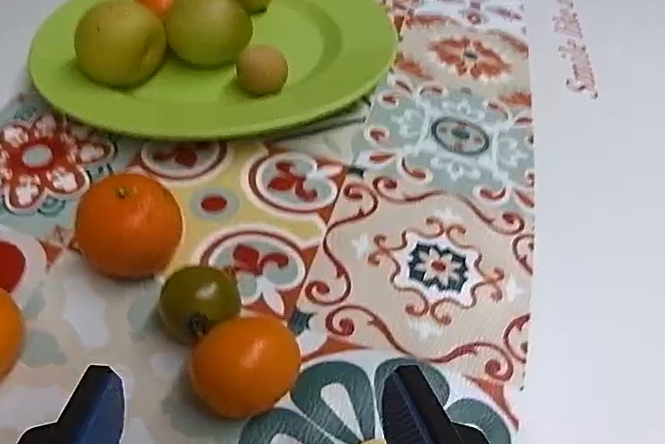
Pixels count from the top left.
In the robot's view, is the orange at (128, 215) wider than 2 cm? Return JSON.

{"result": true}

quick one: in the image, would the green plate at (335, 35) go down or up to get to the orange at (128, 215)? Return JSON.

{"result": "down"}

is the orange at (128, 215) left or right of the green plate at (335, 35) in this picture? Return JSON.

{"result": "left"}

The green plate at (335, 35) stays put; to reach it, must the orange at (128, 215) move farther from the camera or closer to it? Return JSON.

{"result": "farther"}

